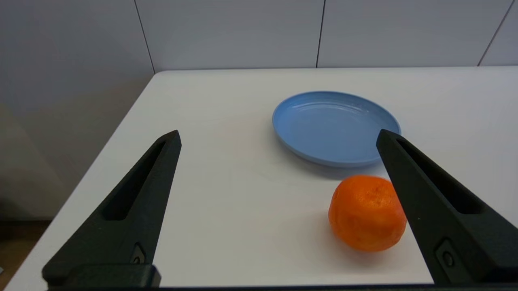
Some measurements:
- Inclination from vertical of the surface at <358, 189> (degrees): 72 deg
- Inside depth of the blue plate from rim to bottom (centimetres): 2.3 centimeters
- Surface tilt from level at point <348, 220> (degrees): 67 deg
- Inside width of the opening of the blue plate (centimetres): 18.6 centimeters
